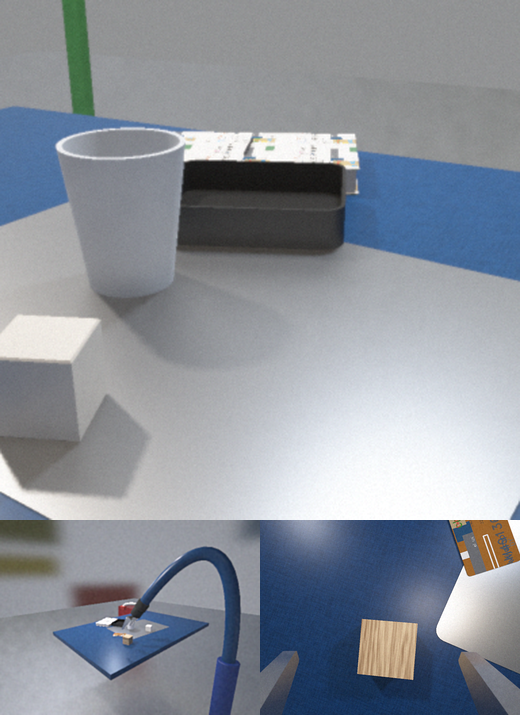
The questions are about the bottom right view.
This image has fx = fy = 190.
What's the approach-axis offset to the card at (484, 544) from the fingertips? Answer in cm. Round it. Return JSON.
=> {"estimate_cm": 13}
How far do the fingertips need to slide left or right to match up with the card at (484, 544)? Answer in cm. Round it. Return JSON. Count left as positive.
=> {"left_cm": -11}
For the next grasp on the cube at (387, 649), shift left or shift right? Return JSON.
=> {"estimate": "right"}
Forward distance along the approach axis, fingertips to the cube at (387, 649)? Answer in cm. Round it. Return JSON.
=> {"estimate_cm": 4}
